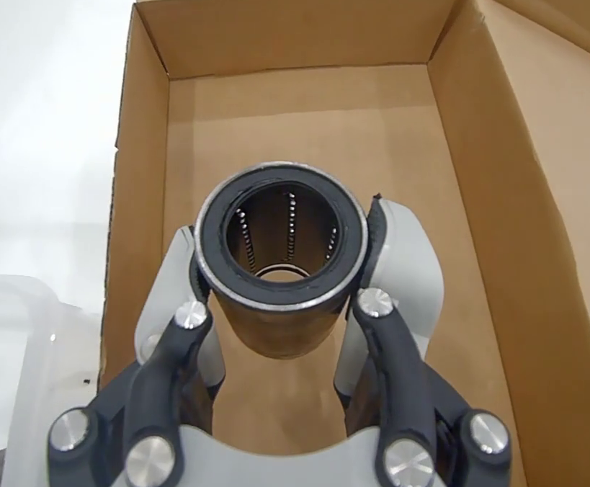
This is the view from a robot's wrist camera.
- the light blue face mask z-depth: No light blue face mask in view.
- can see the black cylindrical linear bearing: True.
